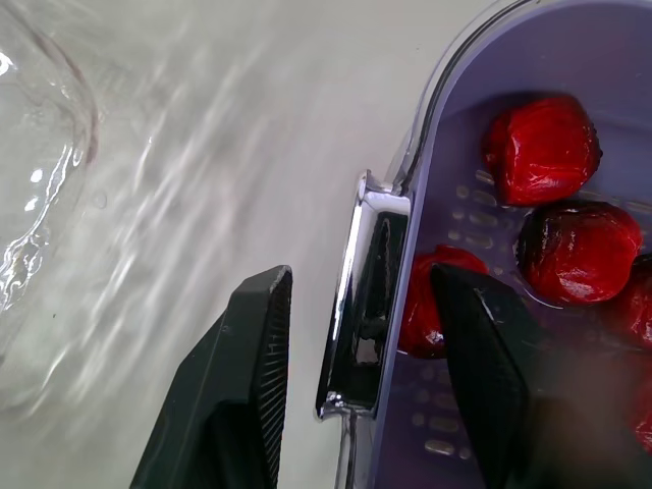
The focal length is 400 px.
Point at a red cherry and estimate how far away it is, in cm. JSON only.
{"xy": [542, 153], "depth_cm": 10.4}
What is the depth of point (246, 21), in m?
0.151
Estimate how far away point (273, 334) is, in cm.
7.3
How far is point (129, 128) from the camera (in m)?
0.146
